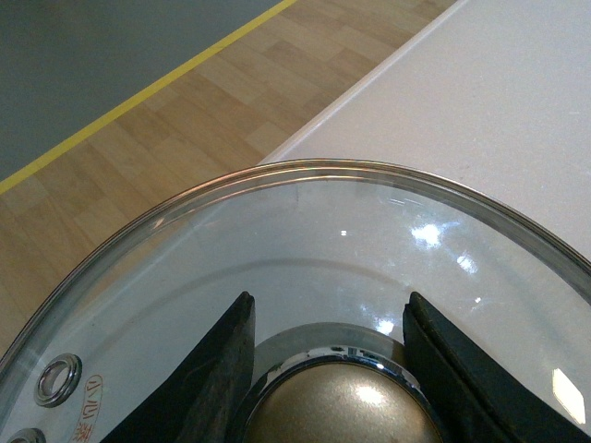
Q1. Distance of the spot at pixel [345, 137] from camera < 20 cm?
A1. No.

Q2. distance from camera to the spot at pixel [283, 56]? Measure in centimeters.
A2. 152.1 cm, roughly.

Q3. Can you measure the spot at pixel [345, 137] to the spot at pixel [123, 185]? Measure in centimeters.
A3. Somewhere around 113.0 cm.

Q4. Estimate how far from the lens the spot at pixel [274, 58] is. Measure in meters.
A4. I'd estimate 1.516 m.

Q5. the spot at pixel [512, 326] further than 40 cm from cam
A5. No.

